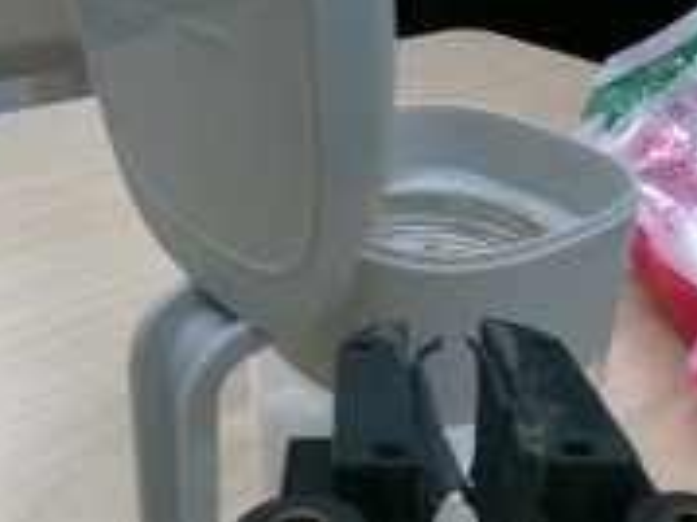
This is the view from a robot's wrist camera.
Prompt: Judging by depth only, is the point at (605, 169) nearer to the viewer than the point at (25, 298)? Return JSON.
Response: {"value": true}

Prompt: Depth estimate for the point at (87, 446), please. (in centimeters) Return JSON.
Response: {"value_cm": 25.8}

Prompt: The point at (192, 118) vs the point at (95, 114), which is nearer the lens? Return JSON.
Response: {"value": "point at (192, 118)"}

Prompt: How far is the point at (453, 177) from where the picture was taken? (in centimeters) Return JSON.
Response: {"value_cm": 21.6}

